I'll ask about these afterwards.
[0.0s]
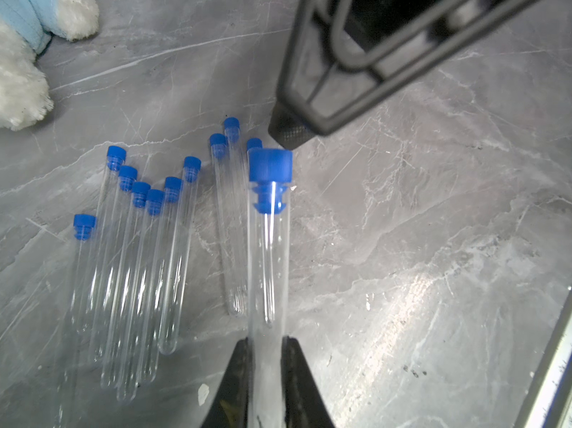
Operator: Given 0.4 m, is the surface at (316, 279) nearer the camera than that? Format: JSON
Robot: {"value": true}
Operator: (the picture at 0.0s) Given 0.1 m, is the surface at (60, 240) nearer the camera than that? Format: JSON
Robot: {"value": false}
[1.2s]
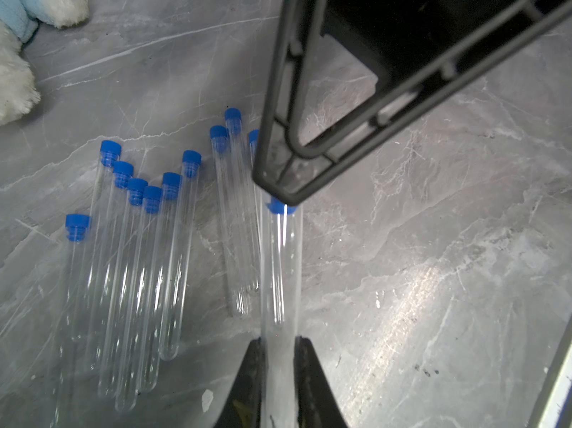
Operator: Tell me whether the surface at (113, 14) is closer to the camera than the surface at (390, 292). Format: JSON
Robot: {"value": false}
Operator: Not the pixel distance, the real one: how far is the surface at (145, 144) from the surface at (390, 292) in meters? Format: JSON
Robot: {"value_m": 0.254}
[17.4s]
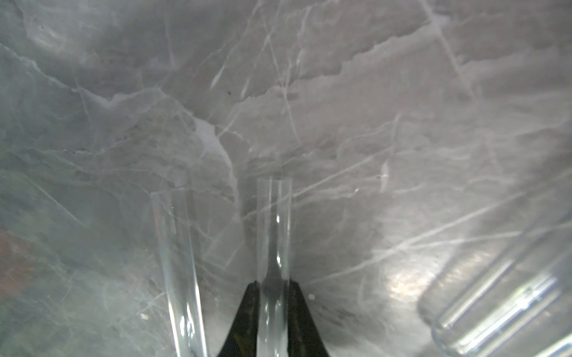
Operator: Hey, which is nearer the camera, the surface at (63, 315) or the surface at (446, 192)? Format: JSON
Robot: {"value": "surface at (446, 192)"}
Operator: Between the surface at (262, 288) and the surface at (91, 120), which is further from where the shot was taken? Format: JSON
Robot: {"value": "surface at (91, 120)"}
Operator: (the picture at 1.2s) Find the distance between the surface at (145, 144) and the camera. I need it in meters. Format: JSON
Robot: {"value_m": 0.233}
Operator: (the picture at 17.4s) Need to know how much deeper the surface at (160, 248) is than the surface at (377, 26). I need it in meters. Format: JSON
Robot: {"value_m": 0.038}
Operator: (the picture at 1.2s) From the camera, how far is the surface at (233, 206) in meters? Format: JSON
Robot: {"value_m": 0.213}
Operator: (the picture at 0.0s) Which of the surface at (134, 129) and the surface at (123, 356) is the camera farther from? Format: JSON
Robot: {"value": "surface at (134, 129)"}
